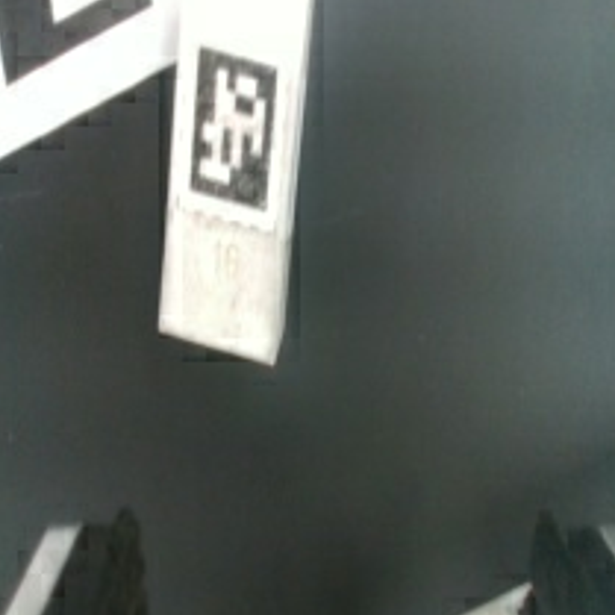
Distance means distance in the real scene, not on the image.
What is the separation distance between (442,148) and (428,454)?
0.054m

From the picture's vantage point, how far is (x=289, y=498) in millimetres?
151

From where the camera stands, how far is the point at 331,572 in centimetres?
15.2

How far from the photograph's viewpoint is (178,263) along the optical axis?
0.116 metres

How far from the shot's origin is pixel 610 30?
0.139 meters

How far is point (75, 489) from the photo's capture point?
0.499ft

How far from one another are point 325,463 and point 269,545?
0.024 meters

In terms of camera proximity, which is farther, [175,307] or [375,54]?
[375,54]

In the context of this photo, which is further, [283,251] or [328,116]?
[328,116]

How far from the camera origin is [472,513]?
15.0 centimetres

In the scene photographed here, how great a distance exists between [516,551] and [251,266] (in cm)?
10.1

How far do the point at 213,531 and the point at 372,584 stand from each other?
5.3cm

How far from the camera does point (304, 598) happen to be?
0.153 m

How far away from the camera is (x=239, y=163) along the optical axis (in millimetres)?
114

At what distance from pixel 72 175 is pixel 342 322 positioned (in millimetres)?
88

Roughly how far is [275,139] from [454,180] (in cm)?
6.0

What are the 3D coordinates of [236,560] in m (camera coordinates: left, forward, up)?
(0.023, 0.153, -0.047)

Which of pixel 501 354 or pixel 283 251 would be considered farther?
pixel 501 354

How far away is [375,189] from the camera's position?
0.143 meters

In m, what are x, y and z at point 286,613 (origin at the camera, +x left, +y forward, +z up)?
(0.007, 0.154, -0.057)

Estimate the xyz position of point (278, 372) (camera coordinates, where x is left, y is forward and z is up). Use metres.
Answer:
(0.009, 0.148, -0.012)
